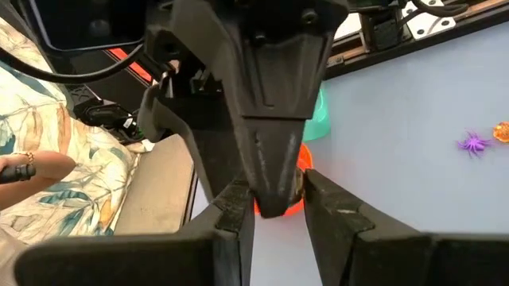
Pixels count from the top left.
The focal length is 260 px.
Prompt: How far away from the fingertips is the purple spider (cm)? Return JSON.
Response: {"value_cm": 29.6}

